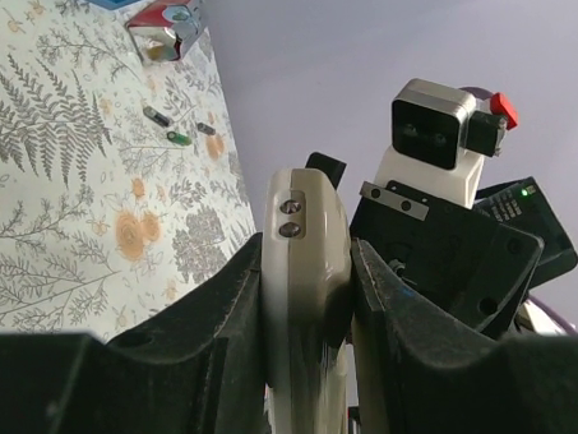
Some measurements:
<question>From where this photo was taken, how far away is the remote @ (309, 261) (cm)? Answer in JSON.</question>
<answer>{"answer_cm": 11}</answer>
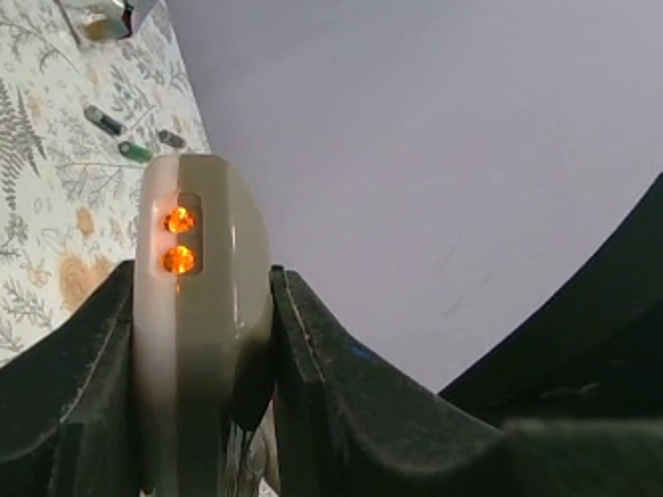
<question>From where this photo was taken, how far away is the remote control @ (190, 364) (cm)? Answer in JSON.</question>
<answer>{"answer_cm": 11}</answer>
